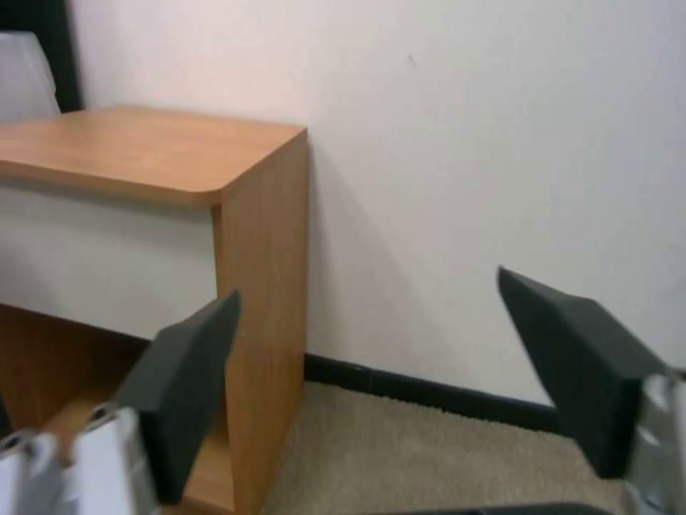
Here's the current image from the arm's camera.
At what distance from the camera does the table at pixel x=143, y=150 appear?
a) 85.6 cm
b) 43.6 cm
b)
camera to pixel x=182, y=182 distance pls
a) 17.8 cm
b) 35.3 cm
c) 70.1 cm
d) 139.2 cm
b)
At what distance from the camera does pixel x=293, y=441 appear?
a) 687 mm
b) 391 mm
a)
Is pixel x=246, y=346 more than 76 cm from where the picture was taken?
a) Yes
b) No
b)
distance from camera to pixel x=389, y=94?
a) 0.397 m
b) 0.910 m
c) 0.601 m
c)
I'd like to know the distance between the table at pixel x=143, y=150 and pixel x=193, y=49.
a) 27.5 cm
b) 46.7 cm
a)
